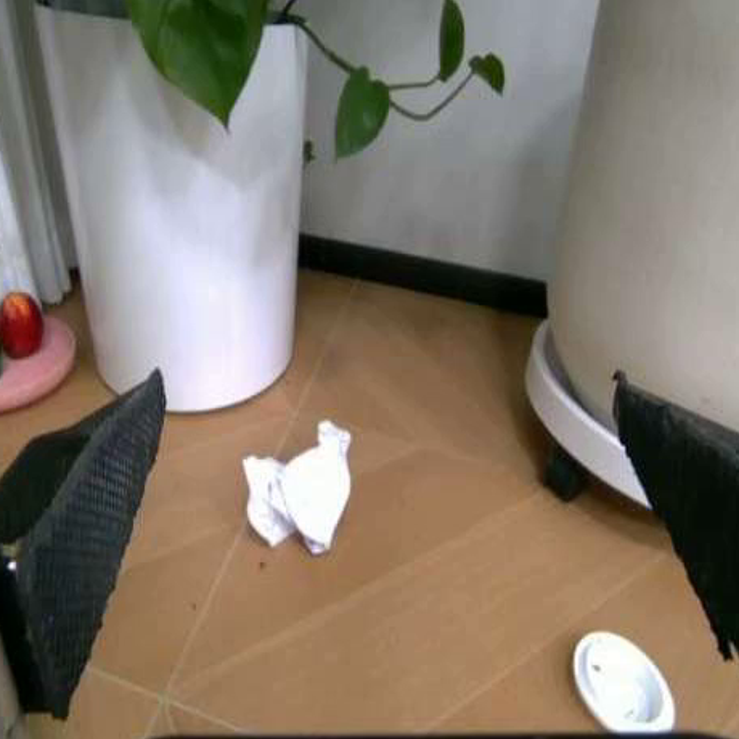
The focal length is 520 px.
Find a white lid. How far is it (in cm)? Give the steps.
Pixel: (620, 681)
Opposite edges: (575, 681), (664, 681)
Apparent size = 664 - 575 = 89 px
Actual size ≈ 9.1 cm
Distance = focal length · actual size / apparent size = 520 · 9.1 / 89 = 53.2 cm
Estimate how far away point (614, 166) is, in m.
0.593
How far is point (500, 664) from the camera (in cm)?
54.9
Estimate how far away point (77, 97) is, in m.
0.639
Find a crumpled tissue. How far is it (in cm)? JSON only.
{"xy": [301, 498], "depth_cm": 61.7}
